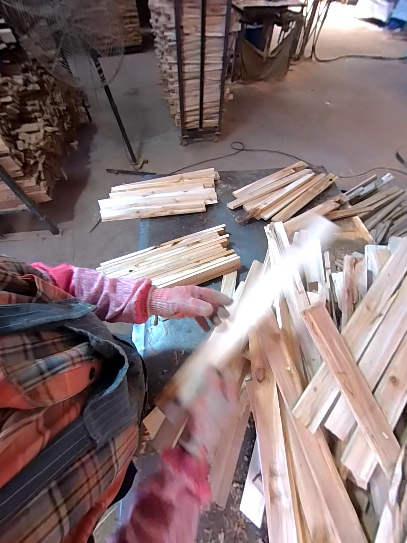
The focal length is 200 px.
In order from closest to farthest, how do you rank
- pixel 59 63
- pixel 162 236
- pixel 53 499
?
pixel 53 499, pixel 162 236, pixel 59 63

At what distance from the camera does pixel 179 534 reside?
0.260 m

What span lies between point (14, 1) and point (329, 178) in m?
2.374

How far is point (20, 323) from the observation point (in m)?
0.204

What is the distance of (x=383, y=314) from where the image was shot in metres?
0.457

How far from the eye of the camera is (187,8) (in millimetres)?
1545

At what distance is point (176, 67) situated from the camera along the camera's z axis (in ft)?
6.097

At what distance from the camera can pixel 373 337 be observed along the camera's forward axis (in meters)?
0.449

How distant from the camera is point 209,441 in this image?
307 millimetres

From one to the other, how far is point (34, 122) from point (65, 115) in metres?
0.607

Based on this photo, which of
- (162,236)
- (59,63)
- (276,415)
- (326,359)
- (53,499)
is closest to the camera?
(53,499)

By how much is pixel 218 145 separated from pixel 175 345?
2497 mm

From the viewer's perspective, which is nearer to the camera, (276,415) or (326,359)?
(326,359)

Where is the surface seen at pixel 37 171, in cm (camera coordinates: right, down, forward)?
(-111.9, -67.0, 136.9)

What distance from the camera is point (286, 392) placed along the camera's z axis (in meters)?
0.434

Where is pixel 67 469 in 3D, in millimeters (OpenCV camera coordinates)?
(-120, 174, 179)

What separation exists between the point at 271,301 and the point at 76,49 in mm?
2192

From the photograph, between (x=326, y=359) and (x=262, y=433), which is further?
(x=262, y=433)

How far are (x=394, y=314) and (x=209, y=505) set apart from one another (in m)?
0.610

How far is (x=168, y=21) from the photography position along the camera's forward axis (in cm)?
157.8

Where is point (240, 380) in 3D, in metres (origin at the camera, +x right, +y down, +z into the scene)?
(0.093, 0.275, 0.513)

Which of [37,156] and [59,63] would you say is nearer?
[37,156]

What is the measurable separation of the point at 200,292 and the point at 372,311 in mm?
391
